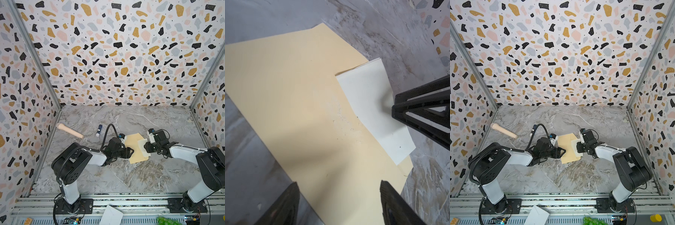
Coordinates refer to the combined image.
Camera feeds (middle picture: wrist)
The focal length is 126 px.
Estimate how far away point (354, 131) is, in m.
0.150
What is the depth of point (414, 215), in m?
0.062
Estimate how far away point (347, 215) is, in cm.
11.8
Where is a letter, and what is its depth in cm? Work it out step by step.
Position in the image: (369, 101)
Endpoints: (358, 66), (399, 162)
Size in the image = sqrt((399 - 358)^2 + (162 - 66)^2) = 104 px
Real size: about 13.7 cm
Depth = focal length * real size / size in the image = 126 * 13.7 / 104 = 16.6 cm
